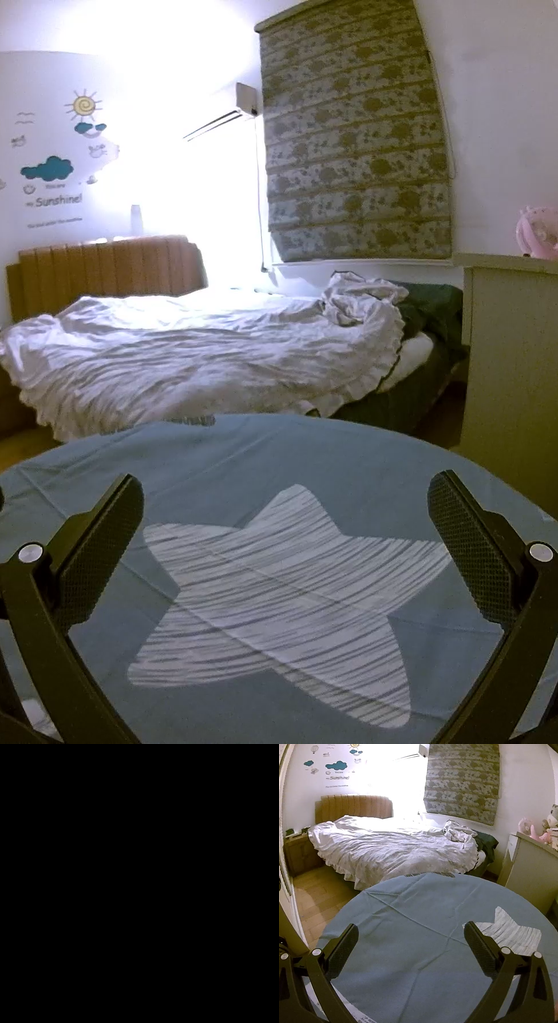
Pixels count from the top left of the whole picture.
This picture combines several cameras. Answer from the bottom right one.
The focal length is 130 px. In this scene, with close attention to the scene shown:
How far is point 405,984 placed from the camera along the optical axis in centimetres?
12.3

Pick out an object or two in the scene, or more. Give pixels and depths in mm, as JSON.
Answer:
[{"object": "rumpled white duvet", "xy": [393, 849], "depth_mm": 731}, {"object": "blue cloth", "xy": [414, 907], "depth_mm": 242}]

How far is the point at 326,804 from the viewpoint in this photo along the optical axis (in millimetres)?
1421

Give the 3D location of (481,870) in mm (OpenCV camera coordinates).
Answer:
(628, -127, 1199)

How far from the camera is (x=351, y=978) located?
11.3 cm

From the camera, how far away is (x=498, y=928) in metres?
0.216

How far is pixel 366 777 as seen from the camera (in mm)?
1723

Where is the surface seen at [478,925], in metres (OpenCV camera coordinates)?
(0.113, 0.076, 0.220)

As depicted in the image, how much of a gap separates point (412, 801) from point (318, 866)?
6.524ft

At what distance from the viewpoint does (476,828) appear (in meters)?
1.608

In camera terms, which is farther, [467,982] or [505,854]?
[505,854]

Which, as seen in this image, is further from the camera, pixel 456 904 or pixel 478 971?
pixel 456 904

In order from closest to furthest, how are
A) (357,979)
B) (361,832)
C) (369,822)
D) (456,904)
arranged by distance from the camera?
(357,979), (456,904), (361,832), (369,822)

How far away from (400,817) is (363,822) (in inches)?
40.83

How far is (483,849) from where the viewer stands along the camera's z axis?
129.8 cm

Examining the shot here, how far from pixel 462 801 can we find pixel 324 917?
2.192 m

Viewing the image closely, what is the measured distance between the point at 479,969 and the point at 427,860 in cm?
47.5

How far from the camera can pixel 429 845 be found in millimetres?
1084
